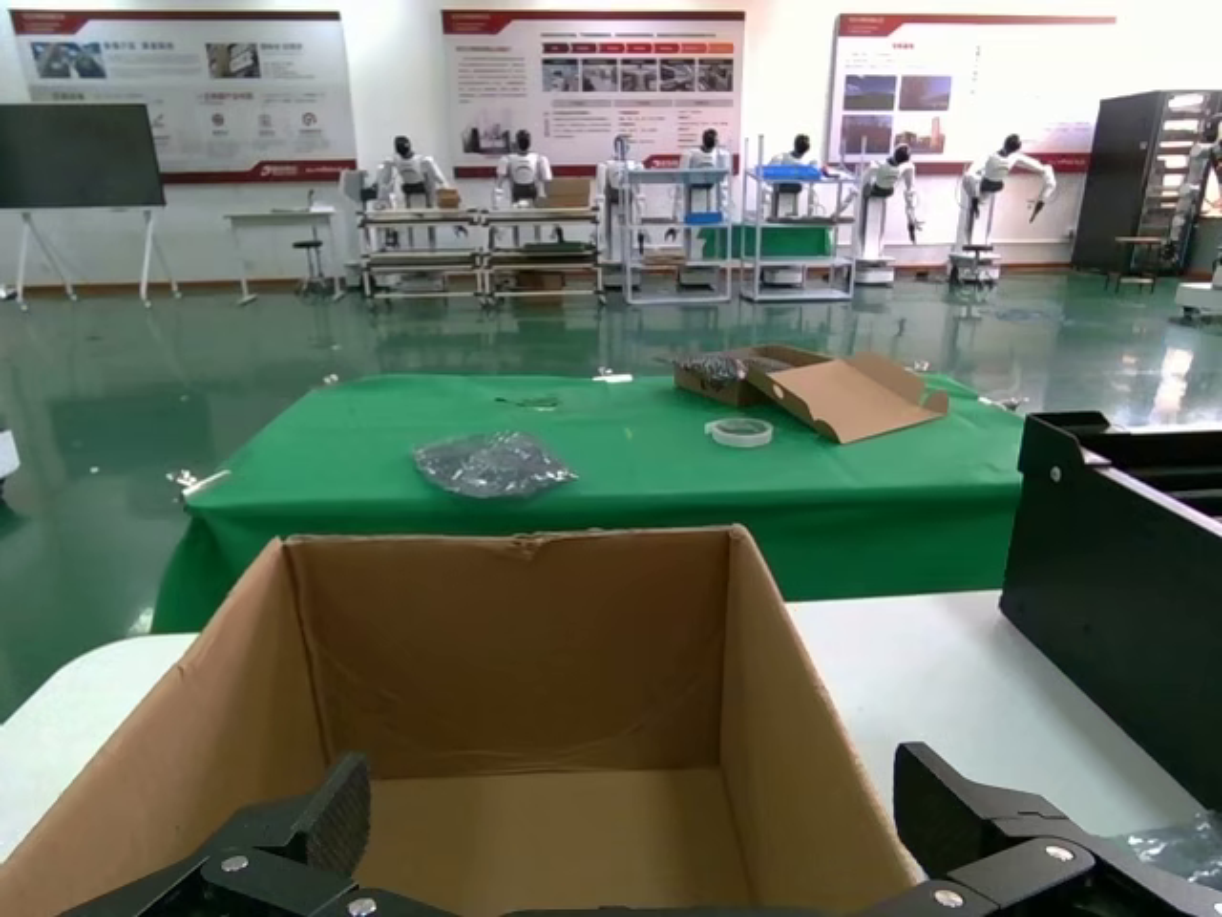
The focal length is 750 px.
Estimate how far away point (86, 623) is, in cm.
224.7
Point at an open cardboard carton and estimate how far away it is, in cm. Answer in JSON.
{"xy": [842, 392], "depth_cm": 117.9}
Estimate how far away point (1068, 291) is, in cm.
664.2
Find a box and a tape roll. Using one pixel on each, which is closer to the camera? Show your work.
Box: at (516, 648), depth ≈ 40.8 cm
Tape roll: at (737, 432), depth ≈ 109.6 cm
Compare the depths: 40.8 < 109.6
Answer: box
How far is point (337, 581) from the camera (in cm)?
39.2
